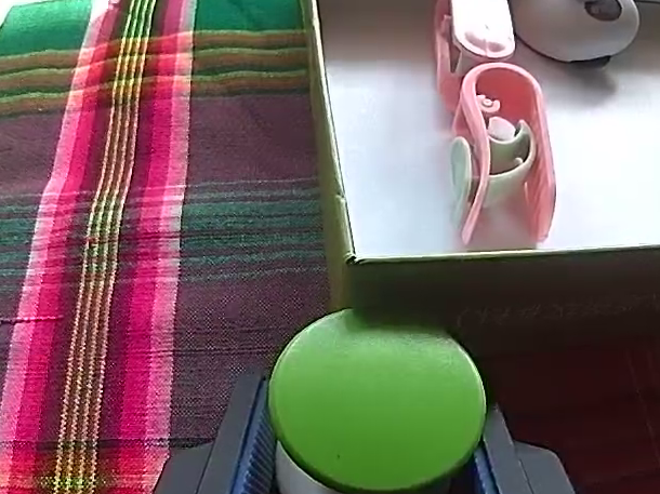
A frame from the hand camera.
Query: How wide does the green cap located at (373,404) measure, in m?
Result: The true width of the green cap located at (373,404) is 0.033 metres.
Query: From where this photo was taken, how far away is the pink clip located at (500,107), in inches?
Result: The camera sees the pink clip located at (500,107) at a depth of 6.6 inches.
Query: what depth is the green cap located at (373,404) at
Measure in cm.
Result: The green cap located at (373,404) appears at a camera distance of 9.8 centimetres.
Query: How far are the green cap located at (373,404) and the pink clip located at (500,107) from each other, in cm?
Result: Measured point to point, the green cap located at (373,404) and the pink clip located at (500,107) are 9.7 centimetres apart.
